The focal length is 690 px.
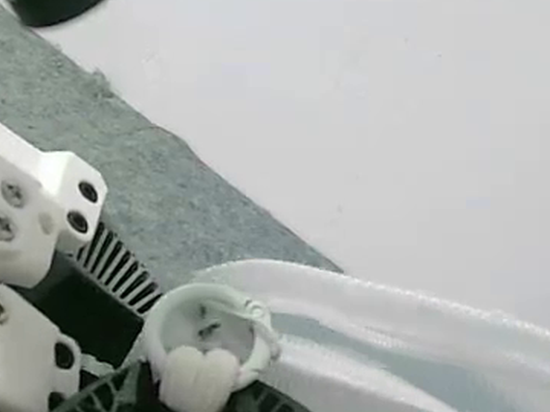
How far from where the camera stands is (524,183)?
0.50 metres

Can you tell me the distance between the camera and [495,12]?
488 mm

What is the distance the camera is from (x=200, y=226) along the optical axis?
0.51 metres

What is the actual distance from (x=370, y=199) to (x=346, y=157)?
3.9 centimetres

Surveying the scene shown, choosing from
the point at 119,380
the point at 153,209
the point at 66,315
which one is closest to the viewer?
the point at 119,380

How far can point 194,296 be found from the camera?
13.6 centimetres

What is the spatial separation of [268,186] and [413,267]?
0.460ft

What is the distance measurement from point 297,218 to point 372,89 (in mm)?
125

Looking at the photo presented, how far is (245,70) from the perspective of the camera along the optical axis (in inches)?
23.14

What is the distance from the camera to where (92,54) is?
0.66 metres

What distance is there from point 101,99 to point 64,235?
47.1 cm

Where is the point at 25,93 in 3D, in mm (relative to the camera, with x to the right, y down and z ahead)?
(-200, -90, 548)

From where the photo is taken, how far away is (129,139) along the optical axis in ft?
1.85

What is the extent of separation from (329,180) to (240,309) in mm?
443

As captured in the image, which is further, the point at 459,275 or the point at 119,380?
the point at 459,275

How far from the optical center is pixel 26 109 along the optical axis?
531 mm

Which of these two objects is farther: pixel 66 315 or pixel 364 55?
pixel 364 55

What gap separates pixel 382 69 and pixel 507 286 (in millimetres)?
188

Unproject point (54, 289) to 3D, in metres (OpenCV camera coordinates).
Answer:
(-0.050, 0.019, 0.153)

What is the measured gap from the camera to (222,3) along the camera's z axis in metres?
0.58

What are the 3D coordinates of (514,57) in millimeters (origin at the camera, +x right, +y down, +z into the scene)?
(162, -101, 488)

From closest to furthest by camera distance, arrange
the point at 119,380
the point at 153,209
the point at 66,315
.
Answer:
the point at 119,380, the point at 66,315, the point at 153,209
